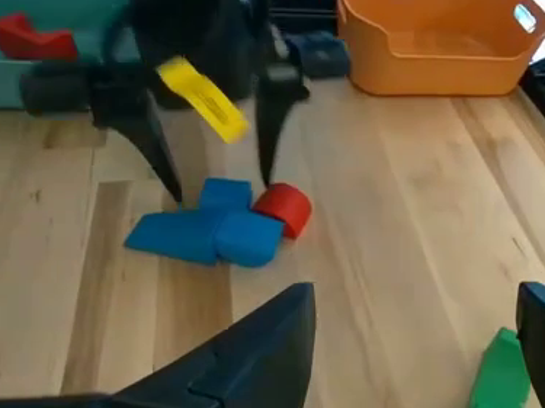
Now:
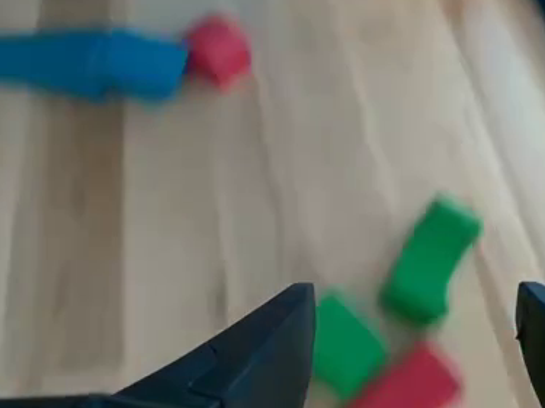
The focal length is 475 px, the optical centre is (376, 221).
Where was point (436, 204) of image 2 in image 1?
[503, 334]
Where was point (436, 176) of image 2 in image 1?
[497, 305]
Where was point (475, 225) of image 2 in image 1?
hidden
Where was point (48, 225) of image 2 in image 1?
hidden
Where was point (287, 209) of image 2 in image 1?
[370, 349]
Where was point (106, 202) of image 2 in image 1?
hidden
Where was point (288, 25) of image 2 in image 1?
[354, 184]
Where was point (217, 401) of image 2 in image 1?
on the gripper
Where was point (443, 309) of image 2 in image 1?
out of view
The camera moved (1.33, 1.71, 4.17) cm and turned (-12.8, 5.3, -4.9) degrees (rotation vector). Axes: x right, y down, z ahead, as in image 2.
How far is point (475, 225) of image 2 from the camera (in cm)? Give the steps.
Same point in image 1: hidden, so can't triangulate
Depth by eye ~ 24.4 cm
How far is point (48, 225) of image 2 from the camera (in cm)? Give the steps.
Same point in image 1: hidden, so can't triangulate
Depth by eye ~ 21.0 cm
